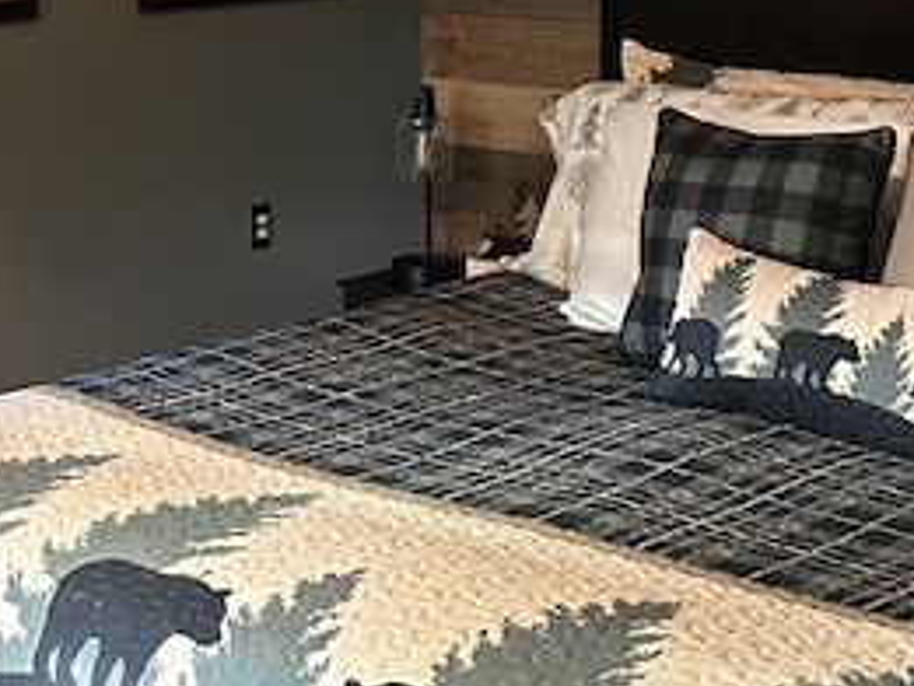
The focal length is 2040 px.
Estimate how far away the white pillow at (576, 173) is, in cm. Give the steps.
Edge pixels: (605, 80), (531, 278)
Actual span ~ 36.4 cm
Apparent span = sqrt((605 - 531)**2 + (278 - 80)**2) = 211 px
Distance = focal length * actual span / apparent span = 2040 * 36.4 / 211 = 351.9 cm
